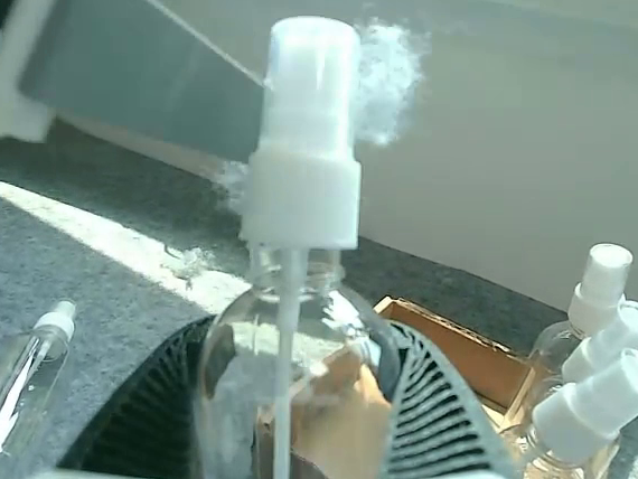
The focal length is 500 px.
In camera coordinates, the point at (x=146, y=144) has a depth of 24.9 inches.
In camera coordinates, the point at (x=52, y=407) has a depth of 11.4 inches.
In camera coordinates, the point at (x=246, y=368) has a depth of 3.9 inches.
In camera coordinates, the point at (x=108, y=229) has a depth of 18.5 inches.
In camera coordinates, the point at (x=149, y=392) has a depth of 3.6 inches.
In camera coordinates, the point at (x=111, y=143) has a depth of 25.7 inches.
